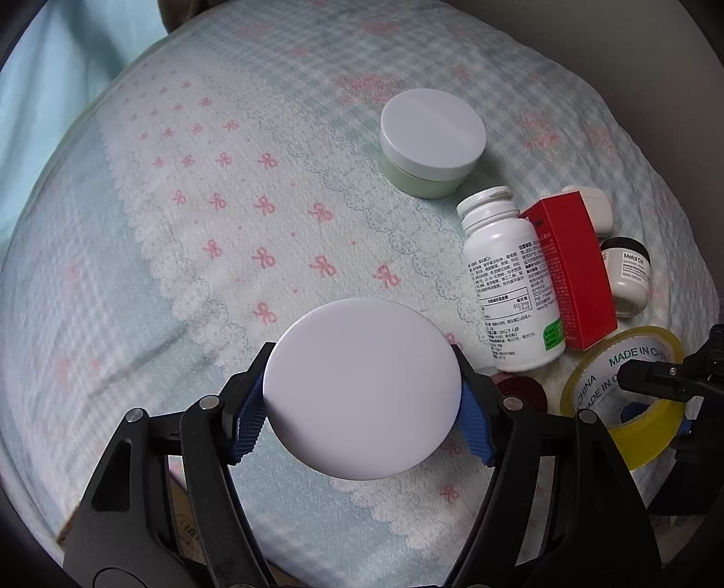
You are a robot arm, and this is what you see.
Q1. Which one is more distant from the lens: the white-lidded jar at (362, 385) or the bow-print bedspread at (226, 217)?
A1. The bow-print bedspread.

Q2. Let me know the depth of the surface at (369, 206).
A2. Roughly 7.2 in.

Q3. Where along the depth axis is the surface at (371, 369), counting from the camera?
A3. Roughly 3.4 in.

